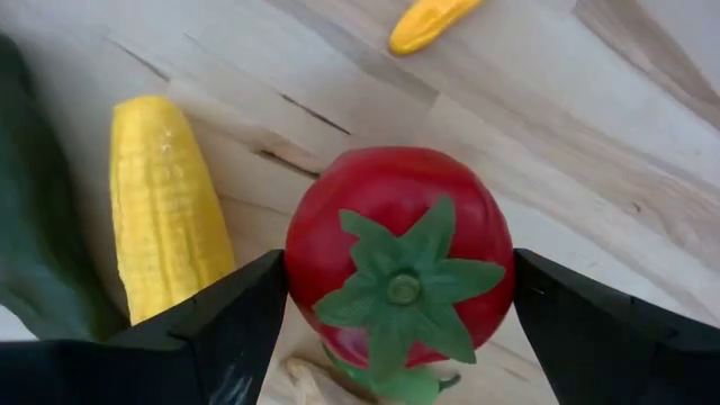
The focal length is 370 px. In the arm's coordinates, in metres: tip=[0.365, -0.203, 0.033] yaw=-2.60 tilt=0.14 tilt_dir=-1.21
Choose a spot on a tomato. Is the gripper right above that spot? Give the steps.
Tomato: at (393, 258)
Where the gripper would land: (399, 267)
Error right in the picture ≈ -0.004 m
Error up in the picture ≈ 0.012 m
Picture right, in the arm's axes = (cos(yaw), sin(yaw)) = (cos(-2.60), sin(-2.60)) = (-0.857, -0.516)
Picture up, in the arm's axes = (-sin(yaw), cos(yaw)) = (0.516, -0.857)
Move = error right × picture right + error up × picture up = -0.004 × (-0.857, -0.516) + 0.012 × (0.516, -0.857) = (0.010, -0.008) m
Target = tip + move = (0.365, -0.203) + (0.010, -0.008) = (0.375, -0.211) m
Distance to move = √(0.010² + (-0.008)²) = 0.013 m
Lined up (within 0.02 m)? 0.013 < 0.02, so yes
